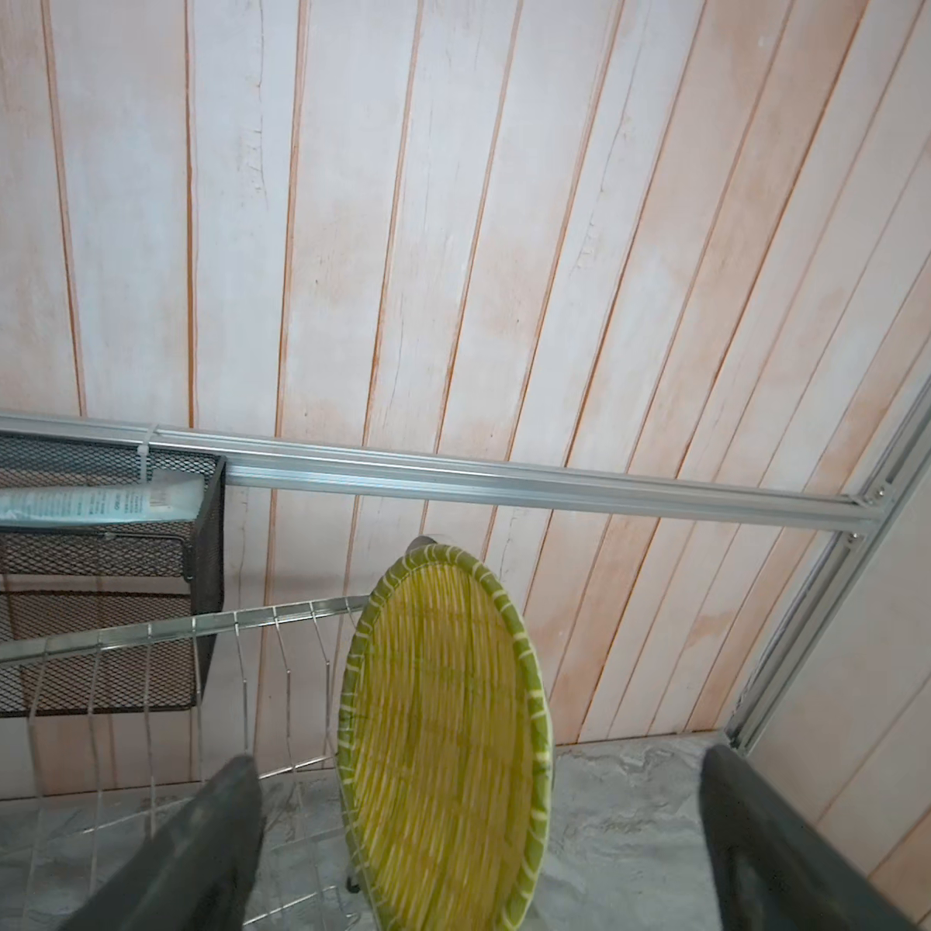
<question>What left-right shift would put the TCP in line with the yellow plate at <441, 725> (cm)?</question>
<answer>Maybe 2.1 centimetres to the left.</answer>
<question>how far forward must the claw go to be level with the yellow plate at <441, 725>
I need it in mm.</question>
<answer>It's 127 millimetres.</answer>
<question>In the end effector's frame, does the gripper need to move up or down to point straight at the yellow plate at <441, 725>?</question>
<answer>You'd move down.</answer>
